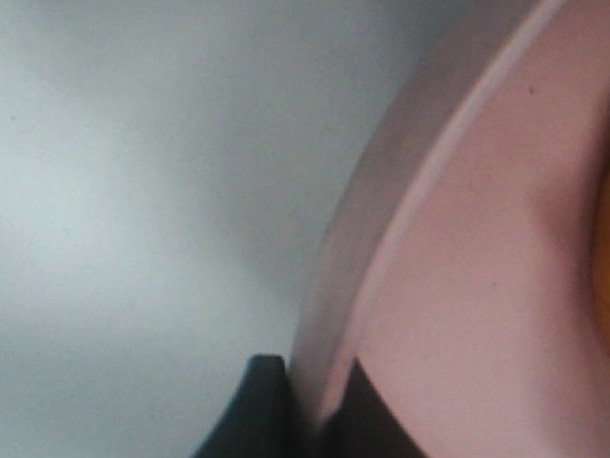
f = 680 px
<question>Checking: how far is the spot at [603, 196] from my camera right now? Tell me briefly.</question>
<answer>Roughly 13.5 centimeters from the viewpoint.</answer>
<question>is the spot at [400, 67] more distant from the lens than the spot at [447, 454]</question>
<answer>yes</answer>
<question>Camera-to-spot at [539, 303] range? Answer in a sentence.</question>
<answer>It's roughly 13.7 centimeters from the lens.</answer>
